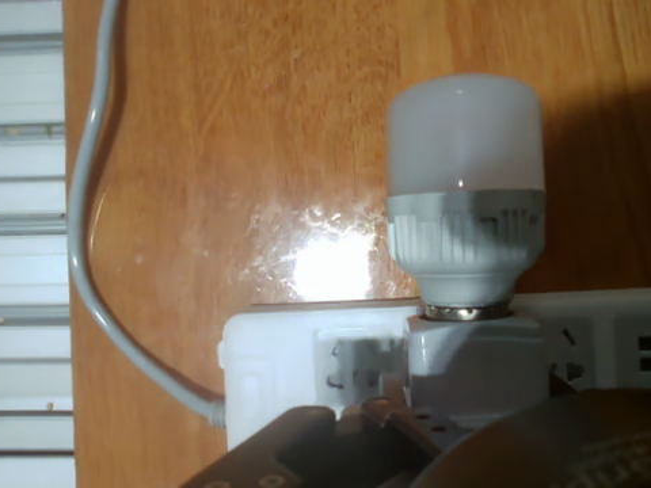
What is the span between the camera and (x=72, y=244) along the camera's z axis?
0.305 m

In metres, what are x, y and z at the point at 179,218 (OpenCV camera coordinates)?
(-0.071, -0.012, 0.303)

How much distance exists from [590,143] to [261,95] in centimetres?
15.8

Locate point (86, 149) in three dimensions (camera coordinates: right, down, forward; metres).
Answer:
(-0.114, -0.045, 0.301)

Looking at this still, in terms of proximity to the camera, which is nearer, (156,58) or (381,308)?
(381,308)

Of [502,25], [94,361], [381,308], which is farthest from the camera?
[94,361]

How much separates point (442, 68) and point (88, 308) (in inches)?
8.08

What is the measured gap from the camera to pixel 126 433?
1.004ft

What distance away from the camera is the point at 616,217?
281 millimetres

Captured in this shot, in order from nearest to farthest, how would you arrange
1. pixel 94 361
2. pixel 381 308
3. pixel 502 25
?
pixel 381 308 → pixel 502 25 → pixel 94 361

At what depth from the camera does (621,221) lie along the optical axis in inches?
11.06

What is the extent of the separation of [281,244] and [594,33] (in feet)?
0.585

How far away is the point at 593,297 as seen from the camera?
0.835 feet

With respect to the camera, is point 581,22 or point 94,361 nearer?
point 581,22

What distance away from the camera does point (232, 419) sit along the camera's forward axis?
0.880 feet

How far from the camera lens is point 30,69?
12.41 inches

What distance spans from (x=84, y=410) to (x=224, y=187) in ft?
0.423

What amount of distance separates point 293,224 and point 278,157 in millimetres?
33

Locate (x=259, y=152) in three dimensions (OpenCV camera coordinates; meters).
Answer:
(-0.032, -0.044, 0.299)

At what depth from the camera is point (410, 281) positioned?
0.952 feet

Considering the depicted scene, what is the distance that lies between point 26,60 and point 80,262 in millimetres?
105

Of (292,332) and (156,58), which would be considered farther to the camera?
(156,58)

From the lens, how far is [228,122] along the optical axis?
301mm
